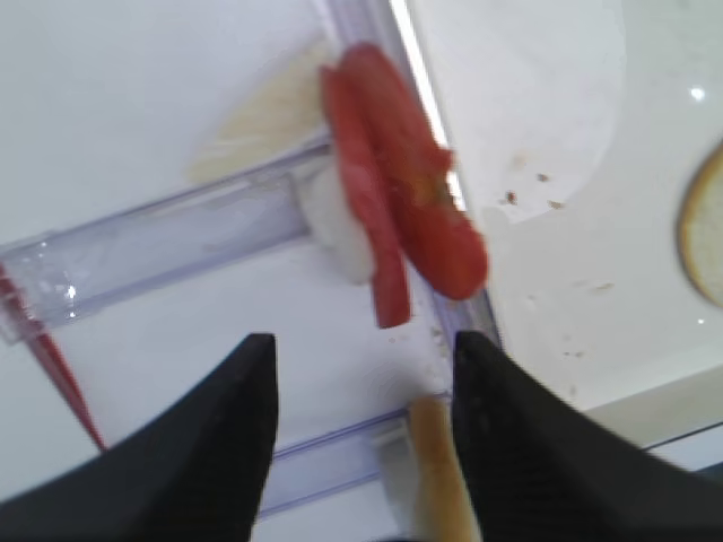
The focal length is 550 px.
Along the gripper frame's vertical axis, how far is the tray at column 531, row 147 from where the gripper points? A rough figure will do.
Up 1 inch.
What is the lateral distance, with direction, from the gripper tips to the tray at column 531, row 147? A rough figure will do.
Right 3 inches.
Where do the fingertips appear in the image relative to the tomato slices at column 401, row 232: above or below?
The fingertips appear below the tomato slices at column 401, row 232 in the image.
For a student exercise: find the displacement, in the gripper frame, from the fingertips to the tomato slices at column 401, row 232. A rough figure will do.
Right 0 inches / up 0 inches / forward 3 inches.
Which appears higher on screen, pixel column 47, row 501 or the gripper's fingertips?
In the camera image, the gripper's fingertips appear higher than pixel column 47, row 501.
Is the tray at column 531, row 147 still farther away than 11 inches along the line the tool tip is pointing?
No.
